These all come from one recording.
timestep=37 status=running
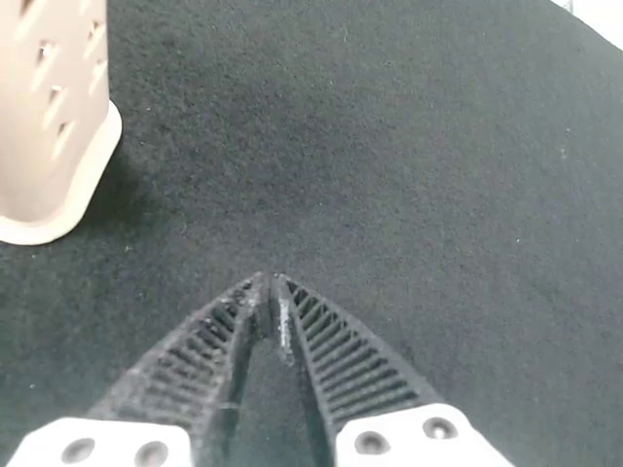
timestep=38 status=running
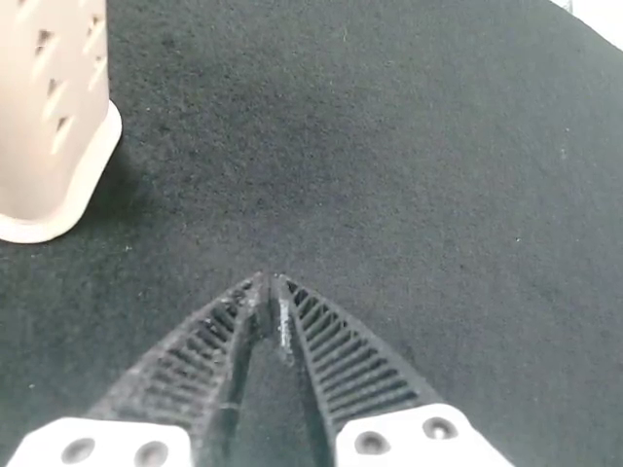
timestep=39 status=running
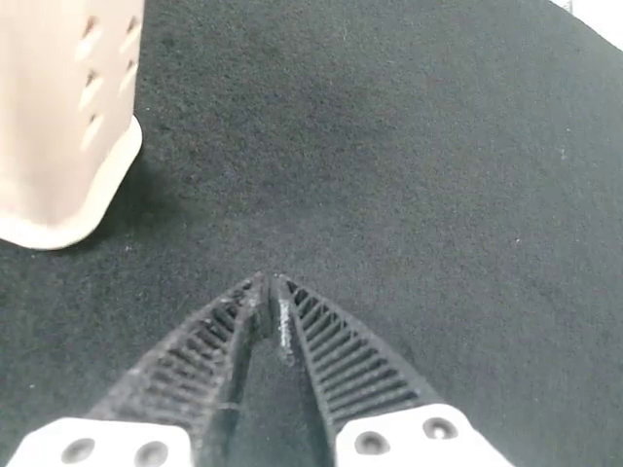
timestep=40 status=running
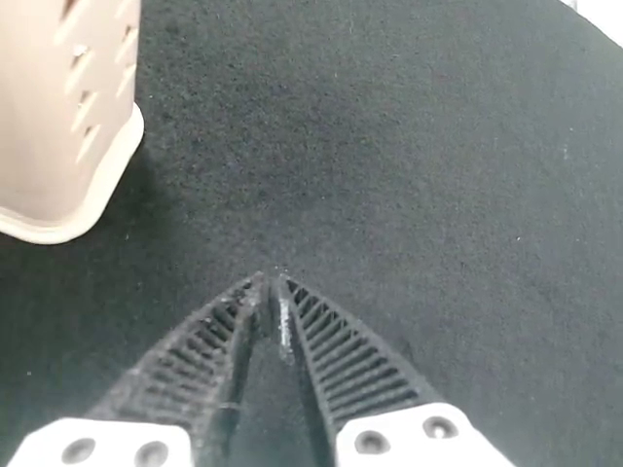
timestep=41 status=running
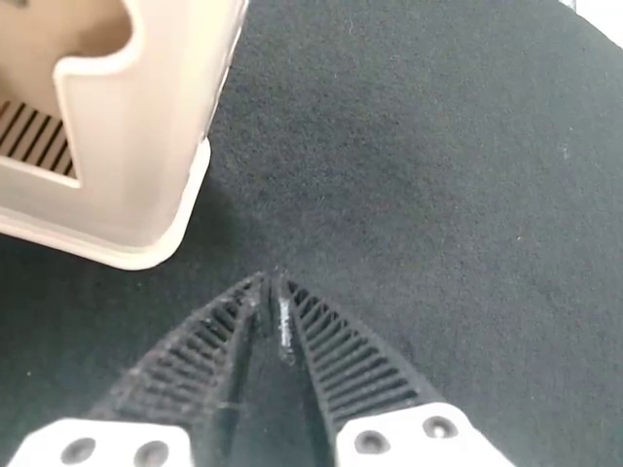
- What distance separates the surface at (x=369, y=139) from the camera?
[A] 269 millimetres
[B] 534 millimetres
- [A] 269 millimetres
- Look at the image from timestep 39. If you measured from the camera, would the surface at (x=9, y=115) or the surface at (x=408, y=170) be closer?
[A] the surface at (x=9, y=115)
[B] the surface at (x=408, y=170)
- [A] the surface at (x=9, y=115)
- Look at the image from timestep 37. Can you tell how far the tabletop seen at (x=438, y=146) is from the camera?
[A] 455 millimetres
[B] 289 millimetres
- [B] 289 millimetres
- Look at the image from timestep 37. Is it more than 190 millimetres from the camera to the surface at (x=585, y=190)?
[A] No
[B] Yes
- [B] Yes
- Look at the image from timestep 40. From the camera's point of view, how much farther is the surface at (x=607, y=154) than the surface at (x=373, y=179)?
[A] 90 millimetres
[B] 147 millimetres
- [A] 90 millimetres
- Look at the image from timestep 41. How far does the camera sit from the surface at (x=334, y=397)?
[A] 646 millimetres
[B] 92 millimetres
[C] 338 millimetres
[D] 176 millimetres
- [B] 92 millimetres
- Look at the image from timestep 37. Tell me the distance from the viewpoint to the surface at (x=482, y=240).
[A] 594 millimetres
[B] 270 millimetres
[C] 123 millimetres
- [B] 270 millimetres
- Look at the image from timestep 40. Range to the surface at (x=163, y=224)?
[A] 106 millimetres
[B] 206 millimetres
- [B] 206 millimetres
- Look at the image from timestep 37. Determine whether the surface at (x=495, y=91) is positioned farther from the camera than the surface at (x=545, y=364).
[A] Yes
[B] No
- [A] Yes
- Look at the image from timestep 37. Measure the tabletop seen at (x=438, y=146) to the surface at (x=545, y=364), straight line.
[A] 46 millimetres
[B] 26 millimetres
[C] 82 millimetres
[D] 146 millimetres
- [D] 146 millimetres
